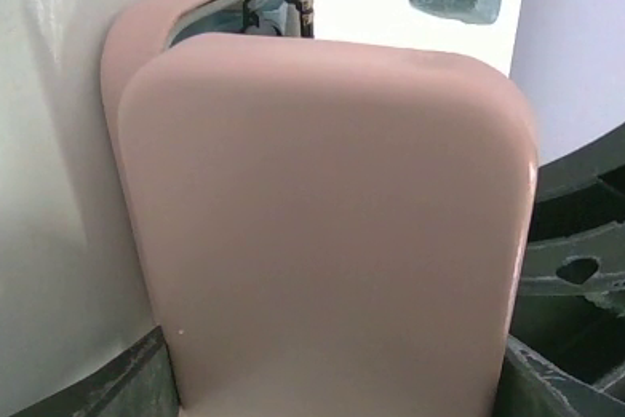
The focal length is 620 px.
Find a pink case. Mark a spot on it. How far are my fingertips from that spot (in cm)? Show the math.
Where the fingertips would meet: at (330, 331), depth: about 14.9 cm
Pink case: at (330, 195), depth: about 10.3 cm
Ahead = object depth - fingertip depth = 10.3 - 14.9 = -4.6 cm
Right of the fingertips: about 0.0 cm
Down from the fingertips: about -2.8 cm
Distance = sqrt(ahead^2 + right^2 + down^2) = sqrt((-4.6)^2 + 0.0^2 + (-2.8)^2) = 5.4 cm
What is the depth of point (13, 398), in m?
0.117
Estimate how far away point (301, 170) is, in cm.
10.2
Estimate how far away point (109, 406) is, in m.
0.098
